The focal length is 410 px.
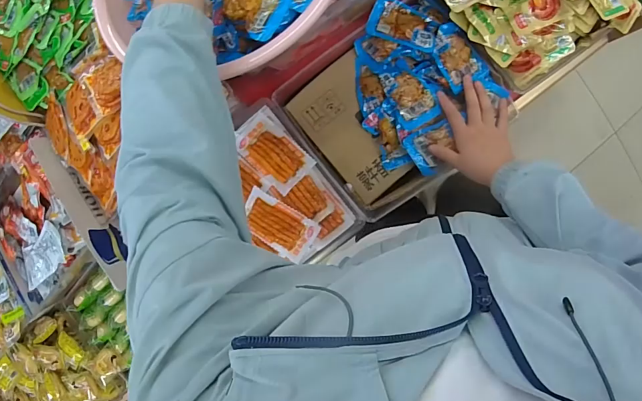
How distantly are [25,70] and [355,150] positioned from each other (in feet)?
1.90

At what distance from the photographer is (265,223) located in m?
0.62

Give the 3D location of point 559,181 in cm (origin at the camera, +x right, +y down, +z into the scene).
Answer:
(29.0, -2.7, 44.2)

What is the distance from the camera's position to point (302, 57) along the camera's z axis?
62.1 cm

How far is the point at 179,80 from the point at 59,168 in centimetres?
40.8

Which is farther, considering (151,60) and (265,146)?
(265,146)

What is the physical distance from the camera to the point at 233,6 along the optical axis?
41.2cm

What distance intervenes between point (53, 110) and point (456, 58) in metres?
0.62

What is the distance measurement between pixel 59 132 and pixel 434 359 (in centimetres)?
60.2

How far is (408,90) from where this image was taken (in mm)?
584

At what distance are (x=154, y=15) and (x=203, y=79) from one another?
0.284 feet

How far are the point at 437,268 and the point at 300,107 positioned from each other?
43.2cm

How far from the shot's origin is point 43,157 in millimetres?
560

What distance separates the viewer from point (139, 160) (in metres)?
0.30

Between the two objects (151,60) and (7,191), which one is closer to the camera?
(151,60)

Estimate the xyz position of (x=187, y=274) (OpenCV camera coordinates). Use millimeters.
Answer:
(-84, 46, 246)

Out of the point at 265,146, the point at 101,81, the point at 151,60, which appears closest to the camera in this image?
the point at 151,60

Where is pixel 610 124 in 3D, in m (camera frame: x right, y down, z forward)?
(1.068, -0.298, 1.231)

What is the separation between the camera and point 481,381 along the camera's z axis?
0.19 m

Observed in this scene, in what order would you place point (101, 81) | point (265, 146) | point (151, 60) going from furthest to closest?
point (265, 146)
point (101, 81)
point (151, 60)

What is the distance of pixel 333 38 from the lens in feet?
2.04

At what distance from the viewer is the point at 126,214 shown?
288 mm
